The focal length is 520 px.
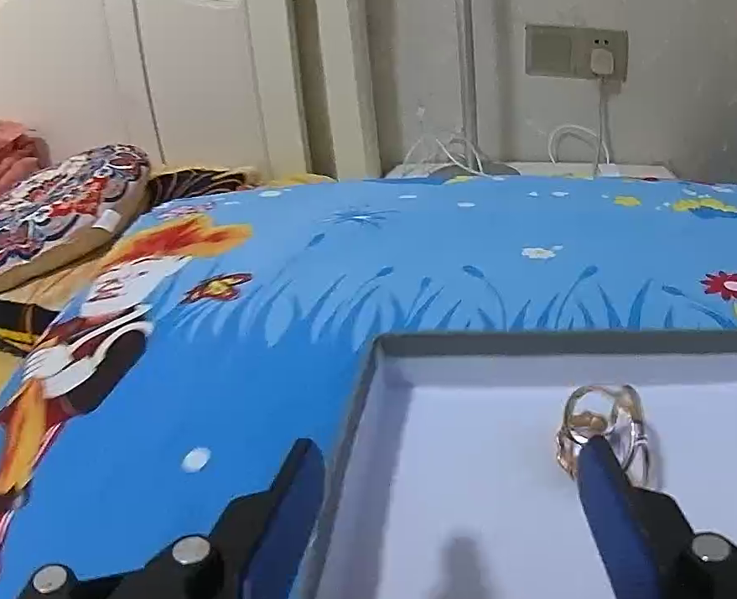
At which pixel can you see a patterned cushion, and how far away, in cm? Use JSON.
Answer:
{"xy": [51, 212], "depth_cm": 62.5}

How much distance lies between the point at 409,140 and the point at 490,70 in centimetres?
19.5

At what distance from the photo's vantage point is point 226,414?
0.245m

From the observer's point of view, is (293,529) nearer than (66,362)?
Yes

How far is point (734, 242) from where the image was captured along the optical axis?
305 millimetres

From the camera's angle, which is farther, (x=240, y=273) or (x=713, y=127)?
(x=713, y=127)

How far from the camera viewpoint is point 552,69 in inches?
30.55

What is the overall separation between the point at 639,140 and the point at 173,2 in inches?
35.07

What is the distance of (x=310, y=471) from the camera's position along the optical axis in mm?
109

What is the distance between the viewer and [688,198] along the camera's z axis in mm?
363

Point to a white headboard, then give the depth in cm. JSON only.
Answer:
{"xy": [119, 45], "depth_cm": 86.5}

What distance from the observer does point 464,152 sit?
0.838 m

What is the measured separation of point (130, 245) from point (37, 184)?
1.645ft

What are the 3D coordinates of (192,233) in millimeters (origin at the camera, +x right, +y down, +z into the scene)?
(-146, -54, 409)

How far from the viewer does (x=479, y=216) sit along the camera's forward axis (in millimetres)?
369

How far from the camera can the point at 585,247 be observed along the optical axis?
32.2 cm

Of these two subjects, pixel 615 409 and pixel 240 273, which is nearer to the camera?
pixel 615 409

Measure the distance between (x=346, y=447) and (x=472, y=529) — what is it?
55 mm

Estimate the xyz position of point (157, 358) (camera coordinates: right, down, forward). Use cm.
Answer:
(-12.6, 3.3, 28.8)
